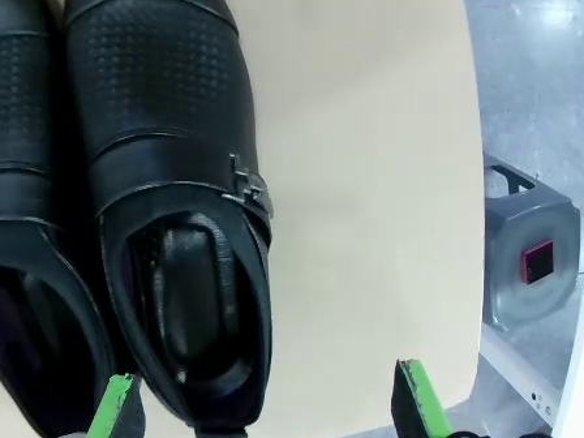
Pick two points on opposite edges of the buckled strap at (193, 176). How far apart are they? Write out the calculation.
Actual span ≈ 7.3 cm
Endpoints: (90, 175), (261, 177)
Span in the image = sqrt((261 - 90)^2 + (177 - 175)^2) = 171 px
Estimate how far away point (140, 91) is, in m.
0.19
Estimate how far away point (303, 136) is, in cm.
26.4
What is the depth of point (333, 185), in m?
0.27
